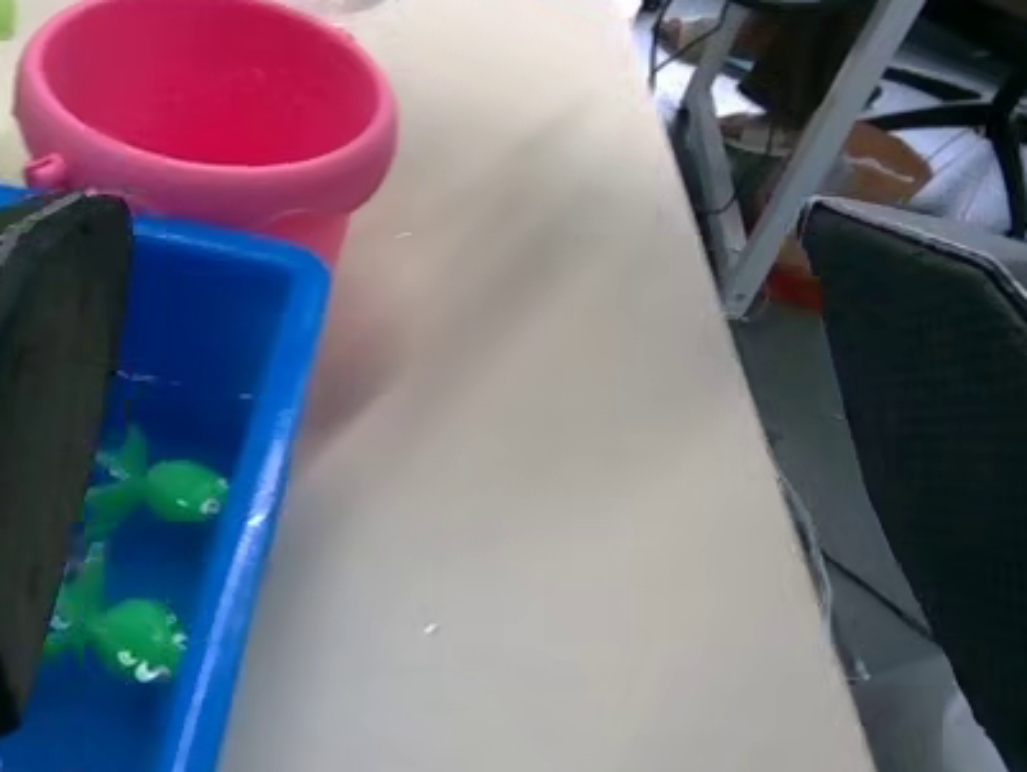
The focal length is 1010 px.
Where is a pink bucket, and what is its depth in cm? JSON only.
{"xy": [215, 108], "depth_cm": 35.6}
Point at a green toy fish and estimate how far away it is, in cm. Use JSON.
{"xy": [182, 492], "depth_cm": 27.1}
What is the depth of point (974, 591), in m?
0.073
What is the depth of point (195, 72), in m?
0.349
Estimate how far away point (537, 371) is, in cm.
37.9
